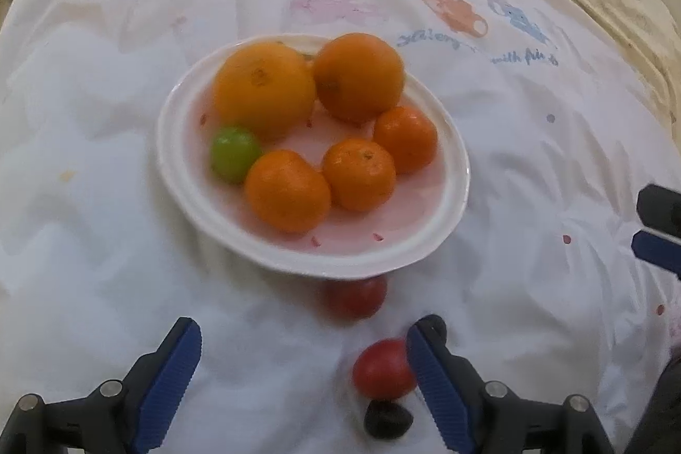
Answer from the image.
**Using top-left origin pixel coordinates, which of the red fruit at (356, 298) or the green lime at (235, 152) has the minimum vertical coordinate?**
the green lime

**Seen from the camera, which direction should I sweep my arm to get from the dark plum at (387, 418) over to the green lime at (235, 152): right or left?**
left

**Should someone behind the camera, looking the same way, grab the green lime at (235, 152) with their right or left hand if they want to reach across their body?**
right

